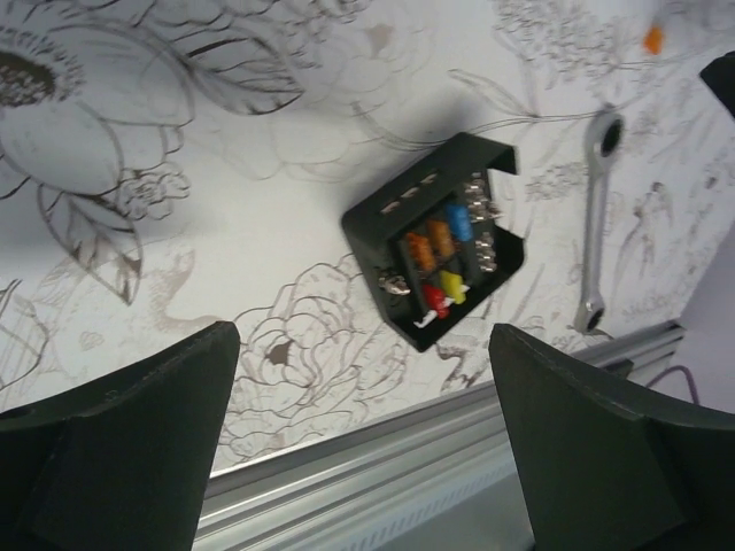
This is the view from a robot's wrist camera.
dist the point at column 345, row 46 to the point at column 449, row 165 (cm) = 7.3
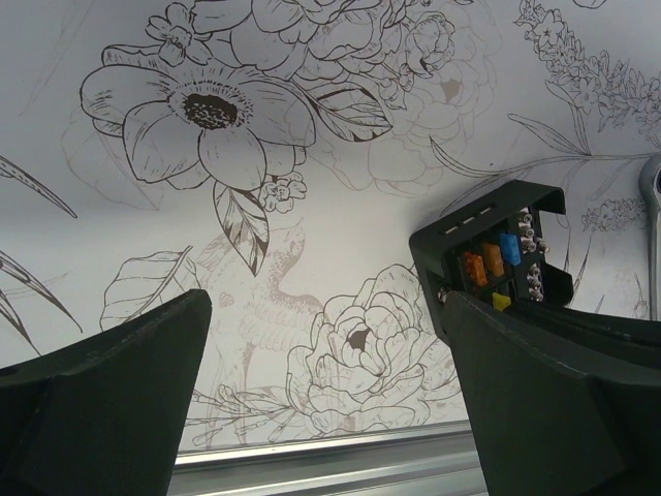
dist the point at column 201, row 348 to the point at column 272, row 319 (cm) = 8.3
